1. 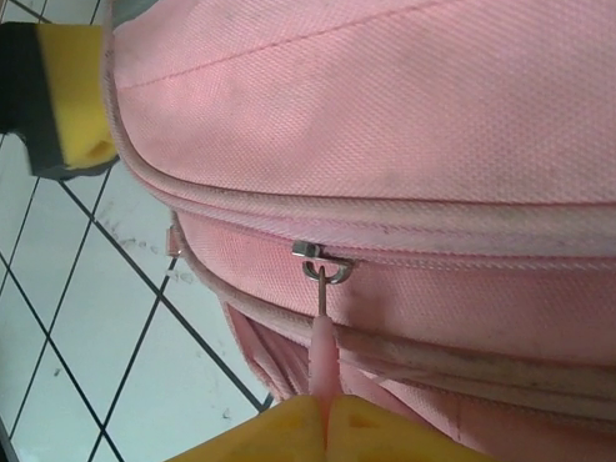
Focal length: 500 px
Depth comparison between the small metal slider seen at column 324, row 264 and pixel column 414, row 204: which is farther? the small metal slider seen at column 324, row 264
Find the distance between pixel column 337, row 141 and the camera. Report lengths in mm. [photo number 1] 94 millimeters
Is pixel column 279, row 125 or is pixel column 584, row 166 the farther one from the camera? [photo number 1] pixel column 279, row 125
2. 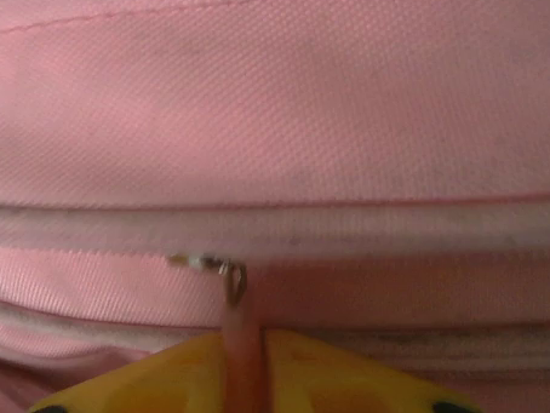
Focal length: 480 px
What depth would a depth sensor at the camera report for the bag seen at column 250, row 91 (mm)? 75 millimeters
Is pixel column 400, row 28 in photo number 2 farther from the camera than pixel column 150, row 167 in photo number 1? no
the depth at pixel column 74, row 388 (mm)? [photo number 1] 333 millimeters
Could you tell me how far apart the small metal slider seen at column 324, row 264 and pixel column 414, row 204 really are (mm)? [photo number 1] 29 millimeters
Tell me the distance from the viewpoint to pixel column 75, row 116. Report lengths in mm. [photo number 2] 80 millimeters
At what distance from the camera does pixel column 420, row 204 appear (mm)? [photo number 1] 85 millimeters
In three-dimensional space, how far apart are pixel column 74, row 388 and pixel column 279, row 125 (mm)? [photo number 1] 304 millimeters
